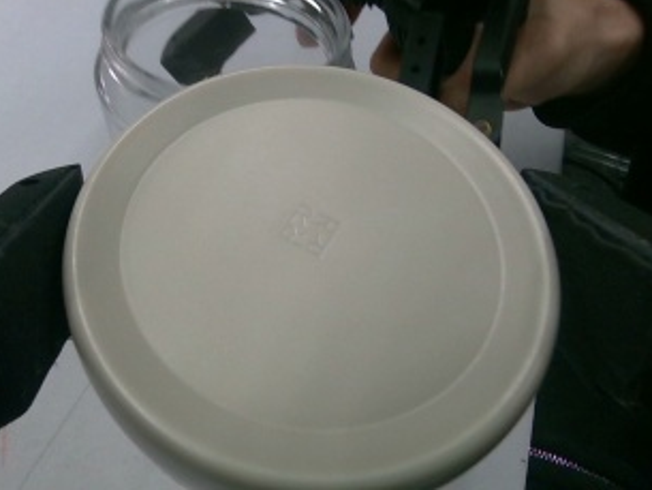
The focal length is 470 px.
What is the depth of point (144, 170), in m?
0.080
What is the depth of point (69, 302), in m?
0.069
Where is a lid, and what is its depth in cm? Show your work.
Location: (313, 270)
Edge pixels: (65, 278), (556, 278)
Span in pixels = 556 - 65 = 491 px
Actual span: about 7.5 cm
Depth = focal length * actual span / span in pixels = 470 * 7.5 / 491 = 7.2 cm
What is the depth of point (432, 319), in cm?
6.9
